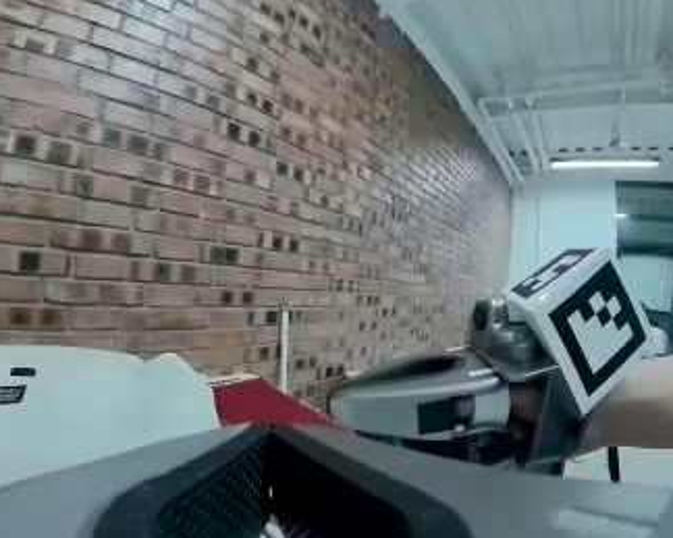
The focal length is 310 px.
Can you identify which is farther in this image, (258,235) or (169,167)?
(258,235)

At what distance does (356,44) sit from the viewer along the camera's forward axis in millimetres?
1254

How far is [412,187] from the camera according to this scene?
66.81 inches

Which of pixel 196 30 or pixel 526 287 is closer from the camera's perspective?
pixel 526 287

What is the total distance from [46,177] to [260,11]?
33.16 inches

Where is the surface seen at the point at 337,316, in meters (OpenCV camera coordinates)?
(0.007, 0.189, 1.251)

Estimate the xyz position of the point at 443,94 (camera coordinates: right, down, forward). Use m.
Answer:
(0.793, -1.215, 2.089)

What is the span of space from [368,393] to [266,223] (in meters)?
0.815

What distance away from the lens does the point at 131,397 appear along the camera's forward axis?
23.7 centimetres

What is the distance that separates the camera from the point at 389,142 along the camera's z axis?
1.489 metres

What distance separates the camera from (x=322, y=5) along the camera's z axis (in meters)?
1.073

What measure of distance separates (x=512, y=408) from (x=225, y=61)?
3.229 ft

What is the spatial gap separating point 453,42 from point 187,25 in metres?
2.216

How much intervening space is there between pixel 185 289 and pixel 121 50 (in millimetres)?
618

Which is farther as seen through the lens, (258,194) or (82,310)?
(258,194)

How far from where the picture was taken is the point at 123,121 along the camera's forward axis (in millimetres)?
569

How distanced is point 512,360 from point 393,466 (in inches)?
4.77

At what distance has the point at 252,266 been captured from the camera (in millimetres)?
900

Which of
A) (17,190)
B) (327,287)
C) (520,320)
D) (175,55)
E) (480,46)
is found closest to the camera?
(520,320)

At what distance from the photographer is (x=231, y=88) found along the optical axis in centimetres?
79.0

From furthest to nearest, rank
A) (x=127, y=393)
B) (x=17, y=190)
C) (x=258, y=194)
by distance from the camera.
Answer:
(x=258, y=194), (x=17, y=190), (x=127, y=393)

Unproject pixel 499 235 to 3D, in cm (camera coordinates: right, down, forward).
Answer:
(192.3, -38.4, 364.9)

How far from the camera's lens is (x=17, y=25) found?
0.340 meters
